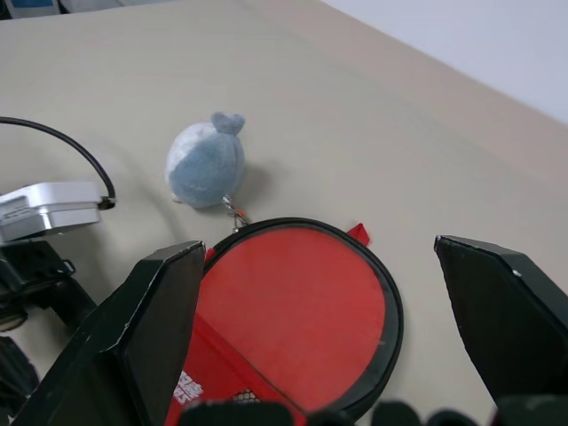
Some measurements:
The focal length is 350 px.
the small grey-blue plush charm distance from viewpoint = 29.7 centimeters
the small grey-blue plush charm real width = 6.8 centimeters
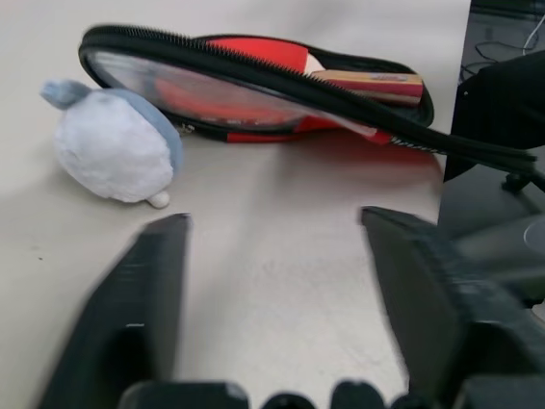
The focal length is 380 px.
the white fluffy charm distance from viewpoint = 19.4 centimeters
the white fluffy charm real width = 6.8 centimeters
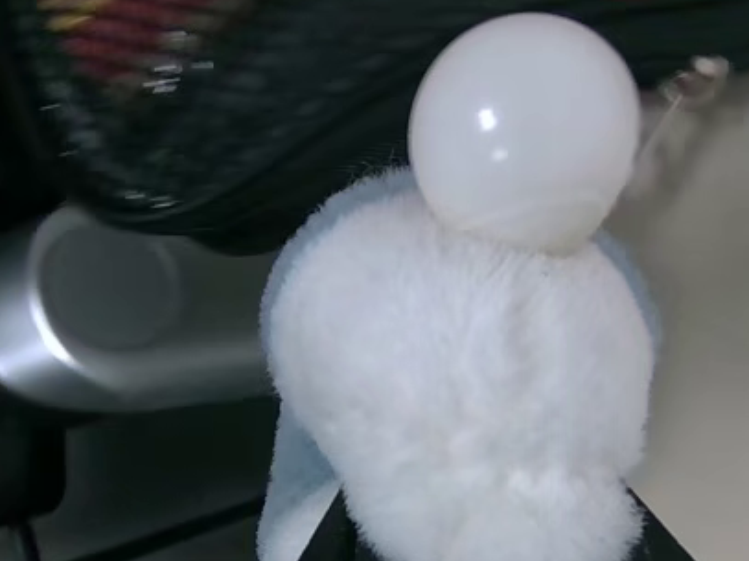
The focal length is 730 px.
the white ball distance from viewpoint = 6.3 centimeters
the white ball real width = 2.1 centimeters
